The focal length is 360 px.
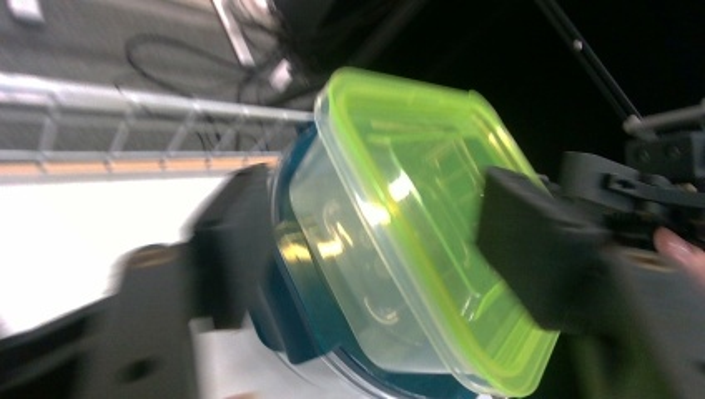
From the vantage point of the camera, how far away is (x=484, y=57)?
4.414 feet

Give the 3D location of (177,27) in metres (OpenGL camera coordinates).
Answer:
(-0.732, 0.719, -1.493)

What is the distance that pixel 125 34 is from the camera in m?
1.297

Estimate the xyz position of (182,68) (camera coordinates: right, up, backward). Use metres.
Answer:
(-0.666, 0.511, -1.400)

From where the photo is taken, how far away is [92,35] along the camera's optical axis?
1.202 metres

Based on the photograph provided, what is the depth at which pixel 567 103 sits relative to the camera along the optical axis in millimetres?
1219

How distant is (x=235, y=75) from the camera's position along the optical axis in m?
1.581

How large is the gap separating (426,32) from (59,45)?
49.50 inches

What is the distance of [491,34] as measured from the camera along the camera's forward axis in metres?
1.308

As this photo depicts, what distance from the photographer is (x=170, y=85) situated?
1318 millimetres

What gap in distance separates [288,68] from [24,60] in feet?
3.381

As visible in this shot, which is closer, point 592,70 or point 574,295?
point 574,295

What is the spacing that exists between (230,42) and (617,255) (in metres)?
1.874

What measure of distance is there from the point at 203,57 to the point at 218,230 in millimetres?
1672

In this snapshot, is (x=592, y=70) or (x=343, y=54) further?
(x=343, y=54)

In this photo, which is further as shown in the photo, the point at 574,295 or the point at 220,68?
the point at 220,68

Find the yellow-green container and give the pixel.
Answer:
(416, 225)

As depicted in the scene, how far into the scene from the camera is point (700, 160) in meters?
0.225
